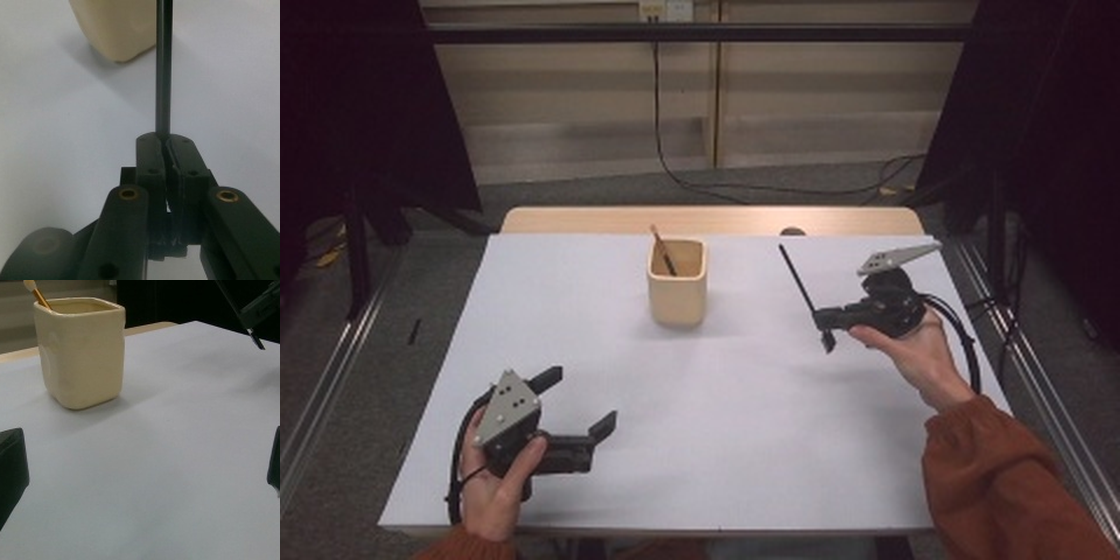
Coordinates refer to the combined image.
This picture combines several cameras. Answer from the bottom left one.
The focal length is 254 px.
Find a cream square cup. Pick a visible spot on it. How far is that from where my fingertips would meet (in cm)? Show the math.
Where the fingertips would meet: pixel (144, 436), depth ≈ 11.4 cm
Cream square cup: pixel (81, 352), depth ≈ 25.7 cm
Forward = object depth − fingertip depth = 25.7 − 11.4 = 14.3 cm
Right of the fingertips ≈ -5.2 cm
Down from the fingertips ≈ -7.6 cm
Straight-line distance = √(forward² + right² + down²) = √(14.3² + (-5.2)² + (-7.6)²) = 17.0 cm
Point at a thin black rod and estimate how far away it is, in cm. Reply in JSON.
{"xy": [232, 301], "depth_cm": 33.1}
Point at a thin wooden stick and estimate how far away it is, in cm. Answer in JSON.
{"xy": [35, 293], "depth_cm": 27.0}
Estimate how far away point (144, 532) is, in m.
0.179
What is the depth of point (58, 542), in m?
0.171
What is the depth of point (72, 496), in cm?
20.2
